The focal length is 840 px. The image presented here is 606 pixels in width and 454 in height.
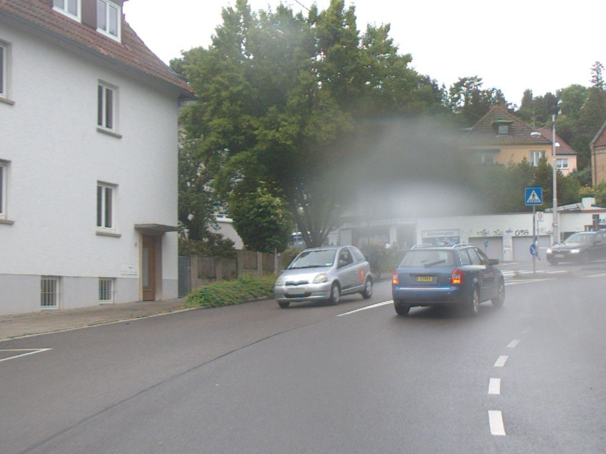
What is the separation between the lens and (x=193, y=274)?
3166 cm

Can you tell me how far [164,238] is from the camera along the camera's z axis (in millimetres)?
29376

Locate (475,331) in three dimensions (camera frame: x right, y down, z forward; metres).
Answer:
(2.97, 1.71, 14.41)

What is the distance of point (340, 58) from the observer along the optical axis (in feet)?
102

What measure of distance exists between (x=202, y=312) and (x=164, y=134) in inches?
373

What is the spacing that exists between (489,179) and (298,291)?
46.5 meters

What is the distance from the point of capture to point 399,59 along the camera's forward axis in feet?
109

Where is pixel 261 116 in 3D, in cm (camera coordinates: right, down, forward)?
(-152, -390, 3119)

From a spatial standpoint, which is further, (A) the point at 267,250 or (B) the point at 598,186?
(B) the point at 598,186

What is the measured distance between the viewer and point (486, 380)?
9.46 m

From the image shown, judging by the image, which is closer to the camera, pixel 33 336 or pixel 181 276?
pixel 33 336

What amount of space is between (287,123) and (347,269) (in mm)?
7545

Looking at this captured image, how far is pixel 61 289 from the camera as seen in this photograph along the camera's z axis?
2420 cm

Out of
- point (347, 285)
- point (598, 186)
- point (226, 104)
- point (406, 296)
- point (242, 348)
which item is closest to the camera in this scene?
point (242, 348)

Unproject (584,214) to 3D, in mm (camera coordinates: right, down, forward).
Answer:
(19491, -815, 58004)

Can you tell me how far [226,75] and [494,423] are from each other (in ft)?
77.5

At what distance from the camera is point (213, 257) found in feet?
111

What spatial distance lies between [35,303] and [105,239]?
146 inches

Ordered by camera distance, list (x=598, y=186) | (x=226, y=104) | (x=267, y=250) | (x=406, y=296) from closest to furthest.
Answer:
(x=406, y=296), (x=226, y=104), (x=267, y=250), (x=598, y=186)

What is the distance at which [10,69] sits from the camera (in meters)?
22.5

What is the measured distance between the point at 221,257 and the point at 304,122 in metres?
7.46

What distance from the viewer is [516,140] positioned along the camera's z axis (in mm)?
78222

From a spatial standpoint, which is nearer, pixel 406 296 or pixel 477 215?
pixel 406 296
